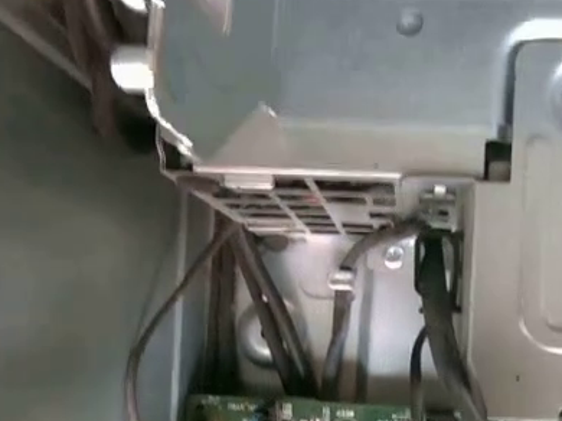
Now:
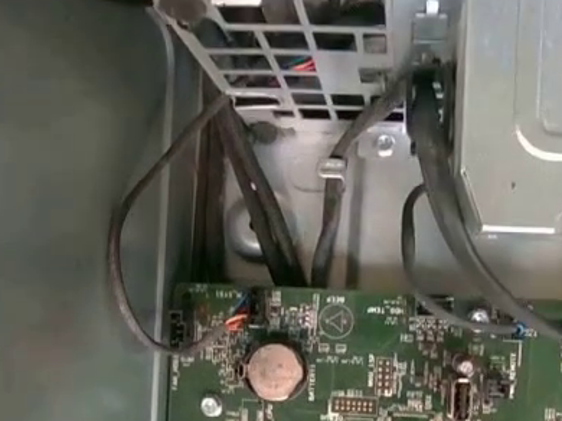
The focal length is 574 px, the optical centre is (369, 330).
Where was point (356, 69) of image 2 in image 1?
[366, 212]
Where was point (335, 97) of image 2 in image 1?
[344, 224]
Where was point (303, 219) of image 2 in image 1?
[313, 326]
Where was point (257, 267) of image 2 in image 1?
[269, 373]
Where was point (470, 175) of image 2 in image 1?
[475, 366]
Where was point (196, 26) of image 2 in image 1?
[211, 192]
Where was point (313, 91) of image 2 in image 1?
[323, 221]
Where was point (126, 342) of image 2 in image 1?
out of view
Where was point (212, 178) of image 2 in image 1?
[224, 286]
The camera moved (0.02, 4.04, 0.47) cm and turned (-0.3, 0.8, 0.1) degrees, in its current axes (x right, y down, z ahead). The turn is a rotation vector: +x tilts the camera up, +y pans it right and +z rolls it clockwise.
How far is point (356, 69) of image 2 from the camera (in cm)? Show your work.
In image 1: (366, 212)
Lens distortion: small
Without the rotation = (366, 212) rotated by (0.3, -0.8, -0.1) degrees = (358, 209)
Shift in y = 209 - 69 = 140 px
Pixels from centre = 209 - 330 = -121 px
Depth = (focal length * move down - pixels from centre * move ahead) / shift = (574 * 4.04 - (-121) * 0.47) / 140 = (2318.96 - (-56.87)) / 140 = 2375.83 / 140 = 17.0 cm
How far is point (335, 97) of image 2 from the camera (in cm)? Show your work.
In image 1: (344, 224)
Lens distortion: small
Without the rotation = (344, 224) rotated by (0.3, -0.8, -0.1) degrees = (336, 221)
Shift in y = 221 - 97 = 124 px
Pixels from centre = 221 - 330 = -109 px
Depth = (focal length * move down - pixels from centre * move ahead) / shift = (574 * 4.04 - (-109) * 0.47) / 124 = (2318.96 - (-51.23)) / 124 = 2370.19 / 124 = 19.1 cm
